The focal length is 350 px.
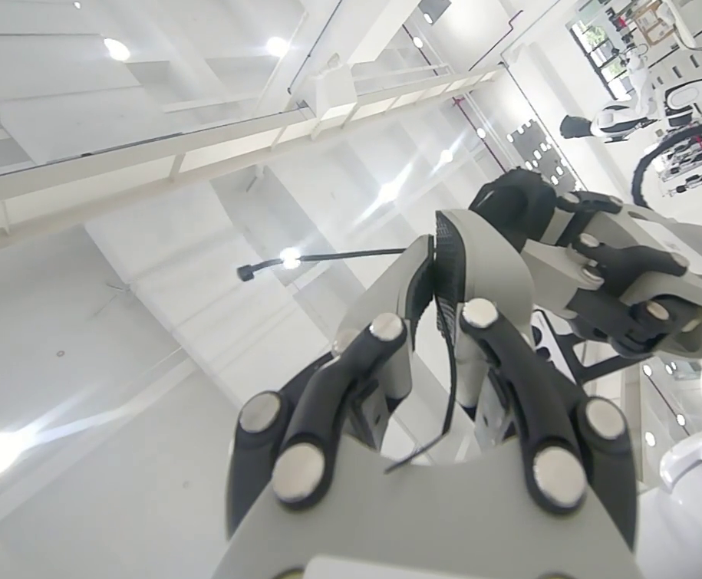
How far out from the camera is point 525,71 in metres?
7.103

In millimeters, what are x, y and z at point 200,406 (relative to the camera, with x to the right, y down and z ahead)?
(-2058, 1614, 6071)

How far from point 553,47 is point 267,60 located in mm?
6433

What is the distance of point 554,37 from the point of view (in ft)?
20.631

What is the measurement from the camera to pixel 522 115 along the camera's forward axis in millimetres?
7644

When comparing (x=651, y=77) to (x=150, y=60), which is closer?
(x=651, y=77)

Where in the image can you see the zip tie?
(326, 255)

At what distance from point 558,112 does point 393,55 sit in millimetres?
4358

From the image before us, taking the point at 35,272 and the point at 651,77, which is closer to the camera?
the point at 651,77

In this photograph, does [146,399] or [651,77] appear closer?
[651,77]

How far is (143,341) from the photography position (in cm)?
599.9

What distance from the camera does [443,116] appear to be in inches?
330.82

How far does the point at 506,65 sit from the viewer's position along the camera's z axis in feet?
23.977

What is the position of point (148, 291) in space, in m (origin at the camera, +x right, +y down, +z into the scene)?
(-2.808, -0.075, 5.899)

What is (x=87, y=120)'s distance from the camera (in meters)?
4.965

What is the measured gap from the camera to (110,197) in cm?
518.2

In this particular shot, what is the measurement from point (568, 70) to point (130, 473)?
35.292 feet

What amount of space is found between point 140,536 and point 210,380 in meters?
1.845
